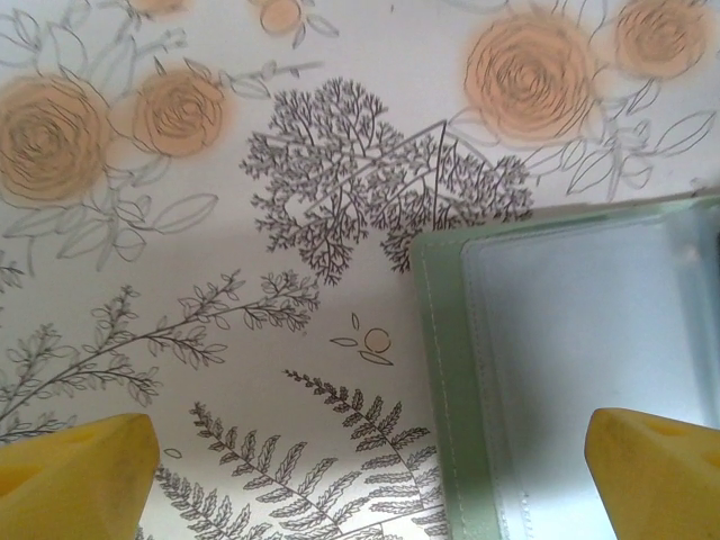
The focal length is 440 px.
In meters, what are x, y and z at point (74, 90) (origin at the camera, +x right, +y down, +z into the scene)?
(-0.088, -0.055, 0.132)

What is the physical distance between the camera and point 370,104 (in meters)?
0.13

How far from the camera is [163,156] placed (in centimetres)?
13.1

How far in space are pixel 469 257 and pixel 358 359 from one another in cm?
4.4

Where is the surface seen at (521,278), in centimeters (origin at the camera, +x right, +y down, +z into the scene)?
(4.6, 0.2, 12.7)

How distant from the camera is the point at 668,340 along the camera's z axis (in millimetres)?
126

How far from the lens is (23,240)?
13.0 centimetres

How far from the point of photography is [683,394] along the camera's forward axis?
4.95 inches

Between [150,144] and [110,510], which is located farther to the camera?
[150,144]

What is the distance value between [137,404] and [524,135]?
13.9cm

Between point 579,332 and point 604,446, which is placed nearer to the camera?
point 604,446

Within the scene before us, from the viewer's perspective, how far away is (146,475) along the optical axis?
0.317ft

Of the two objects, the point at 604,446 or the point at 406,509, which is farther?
the point at 406,509

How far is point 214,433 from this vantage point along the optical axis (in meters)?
0.13

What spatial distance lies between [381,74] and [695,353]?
4.86 inches

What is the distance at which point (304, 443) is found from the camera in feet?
0.42

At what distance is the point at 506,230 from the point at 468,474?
7.1cm

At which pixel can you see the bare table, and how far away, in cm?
(225, 113), 13.1 cm
